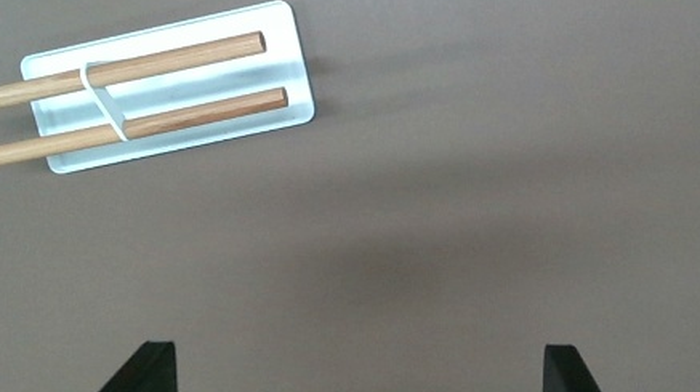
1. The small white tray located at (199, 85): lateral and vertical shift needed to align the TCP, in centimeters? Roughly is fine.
16 left and 6 up
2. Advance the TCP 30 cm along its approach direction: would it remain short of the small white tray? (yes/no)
yes
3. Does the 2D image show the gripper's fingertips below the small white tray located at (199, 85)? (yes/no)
yes
